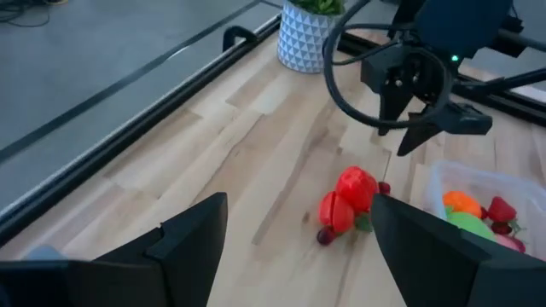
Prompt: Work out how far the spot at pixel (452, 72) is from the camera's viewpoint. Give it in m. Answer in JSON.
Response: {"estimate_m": 0.29}

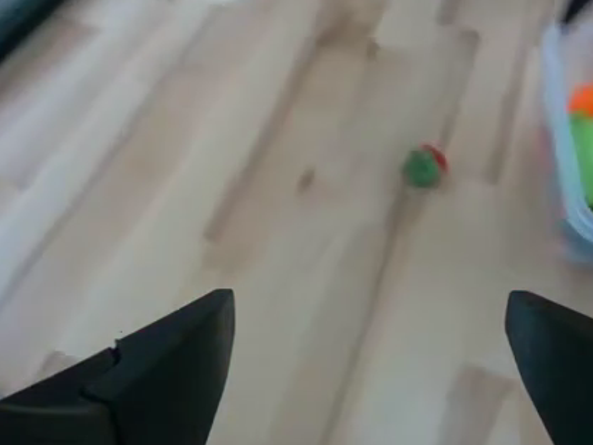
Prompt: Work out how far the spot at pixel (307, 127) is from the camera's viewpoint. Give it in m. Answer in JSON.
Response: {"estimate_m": 0.35}

